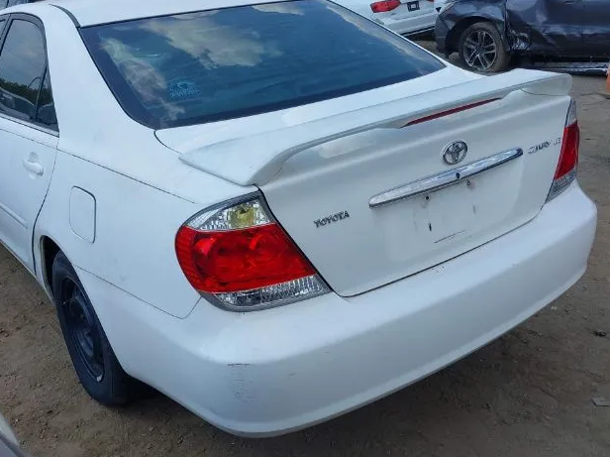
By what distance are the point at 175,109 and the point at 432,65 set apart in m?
1.26

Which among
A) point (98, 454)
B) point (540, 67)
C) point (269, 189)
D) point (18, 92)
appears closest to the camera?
point (269, 189)

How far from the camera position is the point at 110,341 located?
250cm

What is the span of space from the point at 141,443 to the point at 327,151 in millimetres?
1472

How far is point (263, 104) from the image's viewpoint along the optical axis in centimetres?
260

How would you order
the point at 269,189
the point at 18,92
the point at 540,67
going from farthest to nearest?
1. the point at 540,67
2. the point at 18,92
3. the point at 269,189

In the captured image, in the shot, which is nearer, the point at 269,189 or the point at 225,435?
the point at 269,189

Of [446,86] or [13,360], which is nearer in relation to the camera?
[446,86]

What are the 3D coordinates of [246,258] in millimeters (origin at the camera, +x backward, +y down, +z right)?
(-1978, 85, -170)

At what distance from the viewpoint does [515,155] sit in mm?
2476

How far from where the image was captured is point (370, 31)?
3322 millimetres

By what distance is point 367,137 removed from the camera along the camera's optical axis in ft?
6.93

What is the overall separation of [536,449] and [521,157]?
1073mm

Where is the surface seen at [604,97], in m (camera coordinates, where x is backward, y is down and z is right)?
(-7.70, -1.44, 3.28)

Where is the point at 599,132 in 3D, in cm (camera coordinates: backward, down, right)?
(-651, -89, 272)

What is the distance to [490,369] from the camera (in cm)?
310

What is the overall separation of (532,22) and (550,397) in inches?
277

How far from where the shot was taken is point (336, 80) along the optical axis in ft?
9.23

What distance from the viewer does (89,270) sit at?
8.17ft

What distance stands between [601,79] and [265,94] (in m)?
7.24

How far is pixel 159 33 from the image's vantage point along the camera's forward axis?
2883 mm

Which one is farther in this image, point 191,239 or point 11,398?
point 11,398

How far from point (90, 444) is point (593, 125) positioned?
5.68 meters
